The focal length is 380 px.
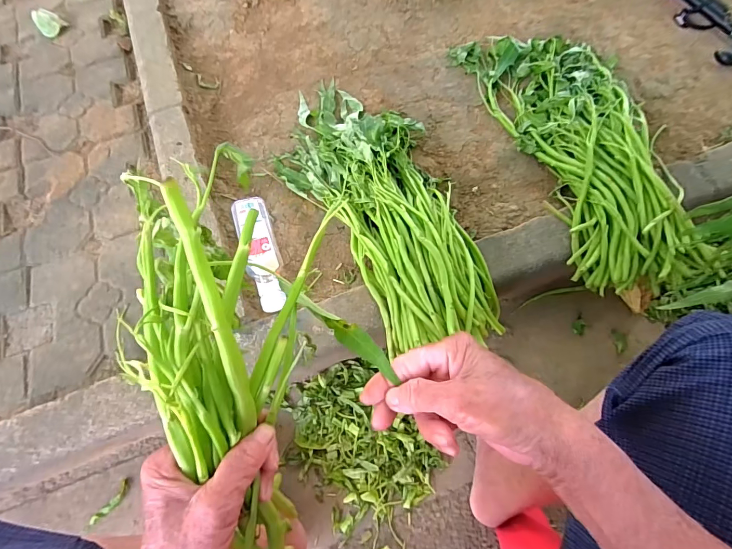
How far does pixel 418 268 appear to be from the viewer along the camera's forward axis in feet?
1.889

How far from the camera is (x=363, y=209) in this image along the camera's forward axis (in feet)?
2.215

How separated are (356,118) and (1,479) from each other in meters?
0.832

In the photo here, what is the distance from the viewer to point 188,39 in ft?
3.048

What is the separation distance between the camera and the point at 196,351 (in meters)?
0.226

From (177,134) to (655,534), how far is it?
0.878m

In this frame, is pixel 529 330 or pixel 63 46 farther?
pixel 63 46

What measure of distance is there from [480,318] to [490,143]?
0.392 metres

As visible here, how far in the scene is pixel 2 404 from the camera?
60.6 cm

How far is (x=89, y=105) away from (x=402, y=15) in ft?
2.479

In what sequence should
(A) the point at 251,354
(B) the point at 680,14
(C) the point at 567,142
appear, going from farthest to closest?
(B) the point at 680,14 > (C) the point at 567,142 > (A) the point at 251,354

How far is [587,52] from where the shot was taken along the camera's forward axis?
2.661 feet

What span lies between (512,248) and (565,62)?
0.474 m

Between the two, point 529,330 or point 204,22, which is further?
point 204,22

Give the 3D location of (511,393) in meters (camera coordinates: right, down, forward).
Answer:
(0.088, 0.072, 0.232)

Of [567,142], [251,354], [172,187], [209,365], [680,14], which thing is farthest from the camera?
[680,14]

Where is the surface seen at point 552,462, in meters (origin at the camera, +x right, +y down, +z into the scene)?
(0.110, 0.111, 0.226)

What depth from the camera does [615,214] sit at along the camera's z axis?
1.994ft

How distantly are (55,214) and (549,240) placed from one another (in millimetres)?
927

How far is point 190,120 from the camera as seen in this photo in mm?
830

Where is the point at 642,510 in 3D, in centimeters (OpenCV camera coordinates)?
(15.0, 12.8, 20.7)

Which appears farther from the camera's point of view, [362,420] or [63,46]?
[63,46]

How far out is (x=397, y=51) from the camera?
89.3 centimetres
